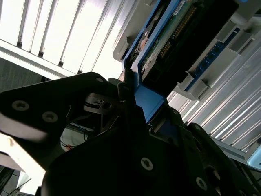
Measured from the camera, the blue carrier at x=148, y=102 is 5 inches away.
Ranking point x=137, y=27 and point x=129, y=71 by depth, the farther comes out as point x=137, y=27.
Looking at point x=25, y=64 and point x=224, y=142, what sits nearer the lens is point x=25, y=64.
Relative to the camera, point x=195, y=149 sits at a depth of 3 inches.
